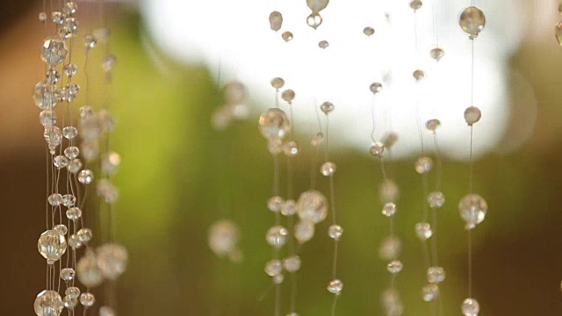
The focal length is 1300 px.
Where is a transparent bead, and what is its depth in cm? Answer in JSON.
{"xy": [111, 260], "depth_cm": 38.0}
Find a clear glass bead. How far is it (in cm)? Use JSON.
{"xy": [312, 206], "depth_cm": 36.7}
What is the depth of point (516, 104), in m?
0.481
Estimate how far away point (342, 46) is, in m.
0.495
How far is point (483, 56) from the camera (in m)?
0.487
